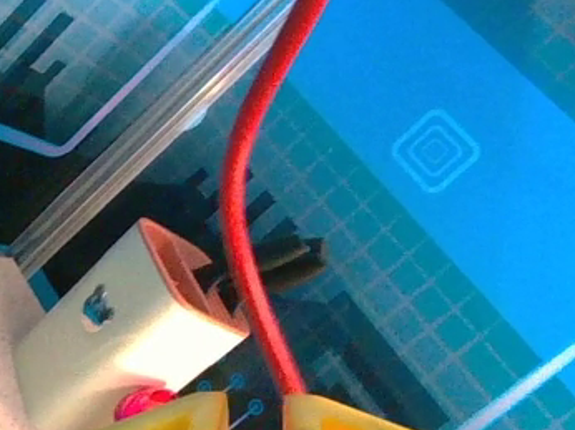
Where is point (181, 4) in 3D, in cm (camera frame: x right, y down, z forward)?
(-11.6, -23.1, 69.5)

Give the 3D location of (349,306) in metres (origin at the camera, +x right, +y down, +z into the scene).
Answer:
(0.069, 0.102, 0.737)

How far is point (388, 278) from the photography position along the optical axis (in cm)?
72.7

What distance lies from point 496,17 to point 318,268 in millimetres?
348

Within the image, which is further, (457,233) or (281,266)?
(457,233)

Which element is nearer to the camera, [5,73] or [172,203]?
[5,73]

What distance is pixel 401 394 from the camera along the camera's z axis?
710 mm

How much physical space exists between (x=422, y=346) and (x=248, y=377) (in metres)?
0.204

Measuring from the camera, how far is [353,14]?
77.2 centimetres

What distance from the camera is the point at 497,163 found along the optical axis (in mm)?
705

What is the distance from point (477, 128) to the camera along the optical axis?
715mm

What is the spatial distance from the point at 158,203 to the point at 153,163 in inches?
2.09

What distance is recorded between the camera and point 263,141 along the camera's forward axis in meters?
0.789

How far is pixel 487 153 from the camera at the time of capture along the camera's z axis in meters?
0.709

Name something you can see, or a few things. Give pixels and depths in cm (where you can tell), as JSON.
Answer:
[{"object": "red cable", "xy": [236, 161]}, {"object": "white block", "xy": [122, 326], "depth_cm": 60.3}]

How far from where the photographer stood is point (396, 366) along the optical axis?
715mm

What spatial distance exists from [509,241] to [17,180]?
0.557 metres

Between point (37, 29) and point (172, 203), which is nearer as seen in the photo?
point (37, 29)
